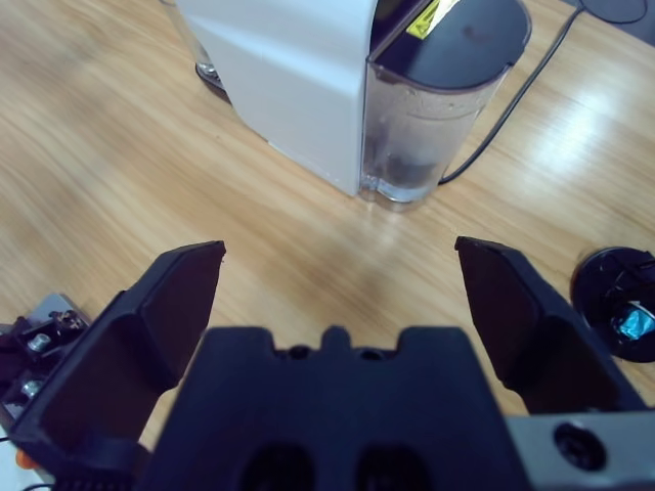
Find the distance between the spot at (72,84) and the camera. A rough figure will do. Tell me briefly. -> Its depth is about 40 cm.
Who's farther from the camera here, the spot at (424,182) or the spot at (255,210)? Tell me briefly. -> I think the spot at (255,210).
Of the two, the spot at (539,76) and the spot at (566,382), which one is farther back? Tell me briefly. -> I'd go with the spot at (539,76).
